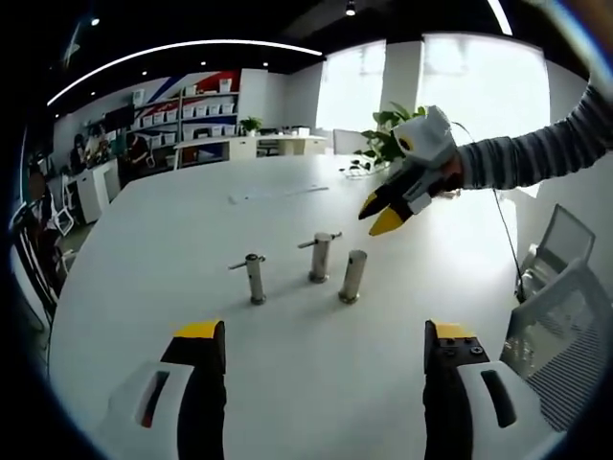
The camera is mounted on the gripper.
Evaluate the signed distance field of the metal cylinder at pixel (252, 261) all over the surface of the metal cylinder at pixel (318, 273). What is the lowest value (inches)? 2.5 inches.
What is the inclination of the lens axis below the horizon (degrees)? 29°.
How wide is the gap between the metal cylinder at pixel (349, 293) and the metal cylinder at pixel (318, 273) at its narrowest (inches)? 1.1 inches.
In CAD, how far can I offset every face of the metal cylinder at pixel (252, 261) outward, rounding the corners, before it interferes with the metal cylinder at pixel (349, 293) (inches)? 3.3 inches.
